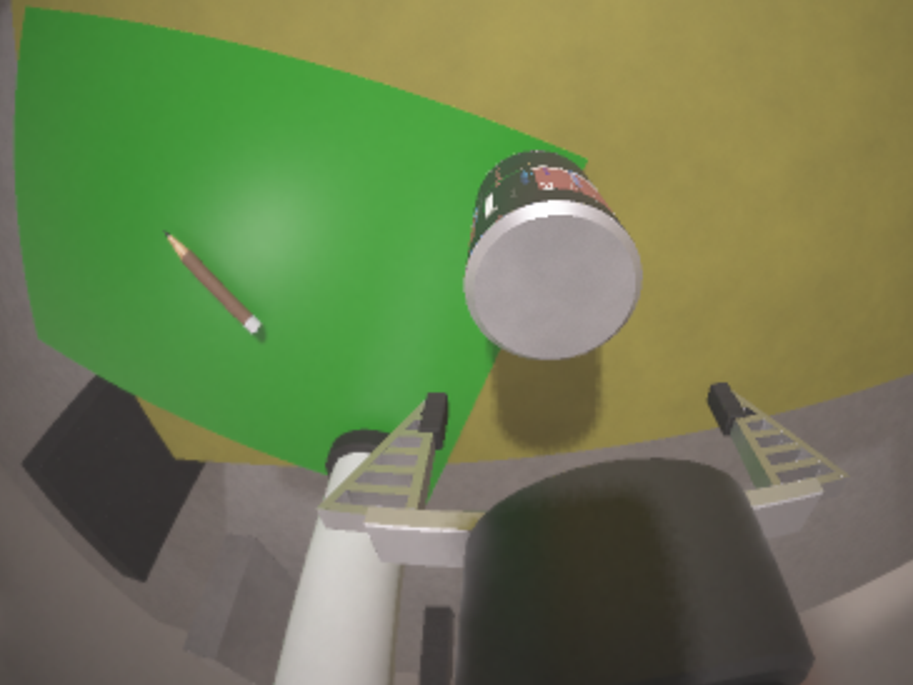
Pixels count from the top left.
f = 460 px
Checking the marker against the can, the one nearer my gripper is the can.
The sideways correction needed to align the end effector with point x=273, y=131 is 17.2 centimetres left.
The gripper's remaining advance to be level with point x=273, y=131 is 15.5 centimetres.
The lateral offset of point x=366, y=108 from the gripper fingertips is 10.9 centimetres left.
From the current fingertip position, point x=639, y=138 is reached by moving 5.4 centimetres right, 6.2 centimetres up and 16.4 centimetres forward.
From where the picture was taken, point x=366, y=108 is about 25.2 centimetres away.
